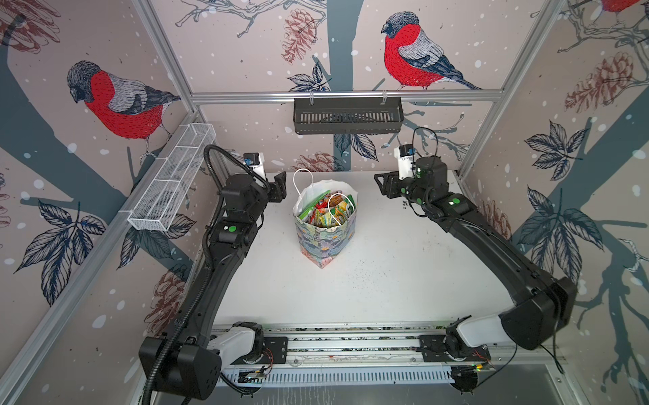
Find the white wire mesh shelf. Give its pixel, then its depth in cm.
(155, 210), 71.0 cm
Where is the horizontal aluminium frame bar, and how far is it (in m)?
(296, 97), 0.932 m
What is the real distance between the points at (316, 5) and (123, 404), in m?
1.28
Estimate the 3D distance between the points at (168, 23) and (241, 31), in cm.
22.2
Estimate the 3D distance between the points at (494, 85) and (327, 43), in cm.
64.3
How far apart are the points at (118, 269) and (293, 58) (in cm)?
83.5
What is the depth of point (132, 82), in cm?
70.8
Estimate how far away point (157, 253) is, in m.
0.80
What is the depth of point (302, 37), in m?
0.82
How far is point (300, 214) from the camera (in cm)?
82.4
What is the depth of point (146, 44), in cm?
75.5
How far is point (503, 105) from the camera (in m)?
0.96
